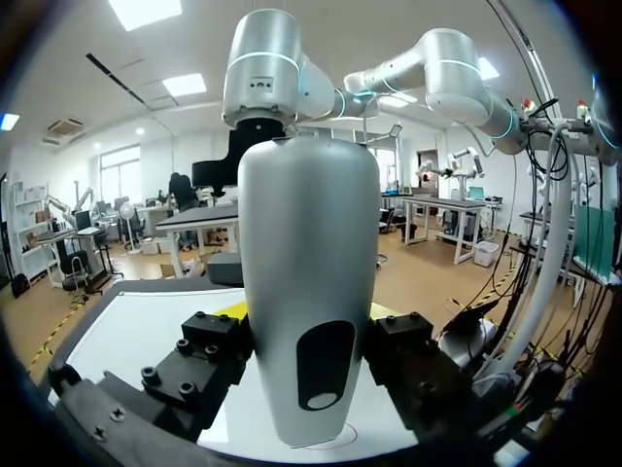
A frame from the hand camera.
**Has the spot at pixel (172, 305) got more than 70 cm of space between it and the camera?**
No

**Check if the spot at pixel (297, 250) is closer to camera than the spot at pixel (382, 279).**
Yes

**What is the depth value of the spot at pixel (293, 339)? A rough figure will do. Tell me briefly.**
The depth is 7 cm.

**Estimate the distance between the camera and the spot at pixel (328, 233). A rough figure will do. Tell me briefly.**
About 7 cm from the camera.

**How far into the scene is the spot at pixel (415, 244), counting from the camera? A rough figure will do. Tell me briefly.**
The spot at pixel (415, 244) sits about 306 cm away.

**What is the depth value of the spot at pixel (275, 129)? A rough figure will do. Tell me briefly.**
Its depth is about 21 cm.

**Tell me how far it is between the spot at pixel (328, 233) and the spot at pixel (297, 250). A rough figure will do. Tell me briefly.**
Close to 1 cm.

